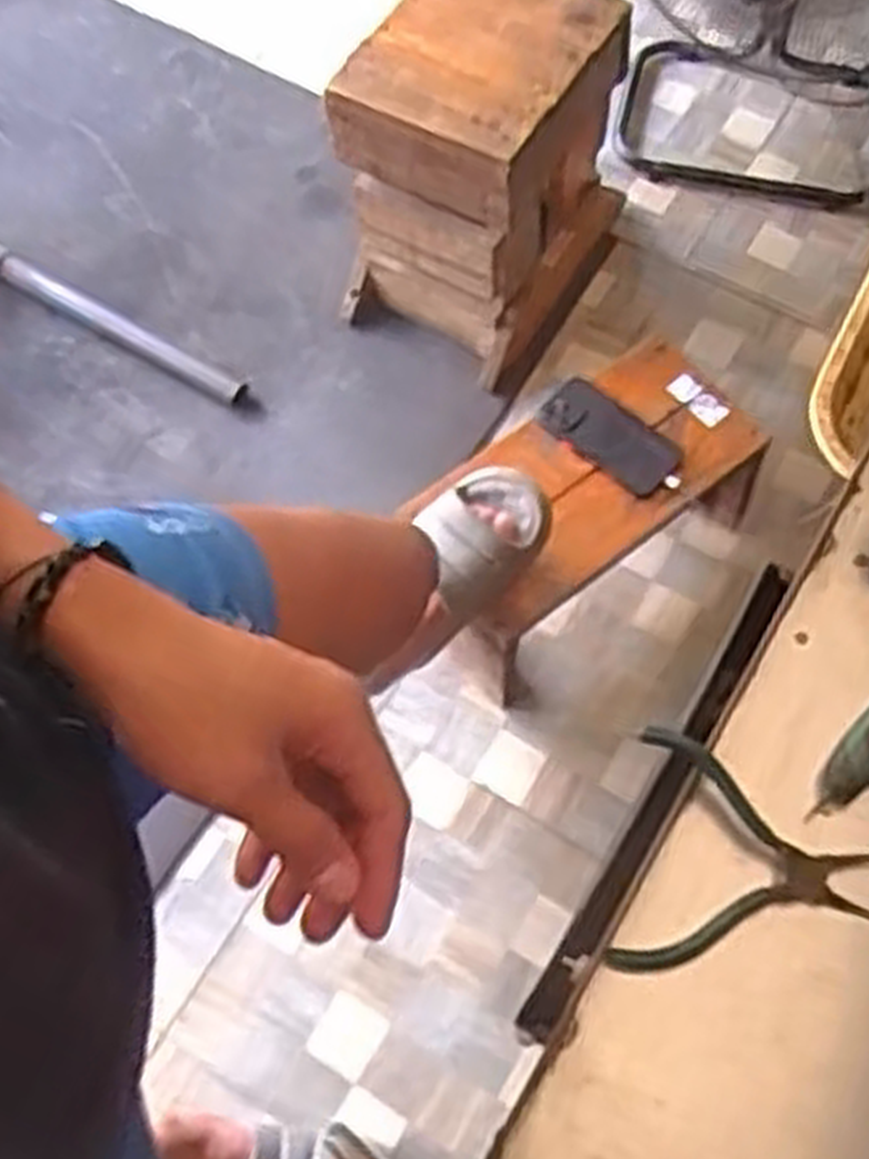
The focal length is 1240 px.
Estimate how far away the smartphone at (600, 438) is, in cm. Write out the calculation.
Opposite edges: (550, 394), (676, 486)
Physical span parallel to the image plane ≈ 18.0 cm
Span in the image = √((676 − 550)² + (486 − 394)²) = 156 px
Depth = focal length × physical span / span in the image = 1240 × 18.0 / 156 = 143.1 cm
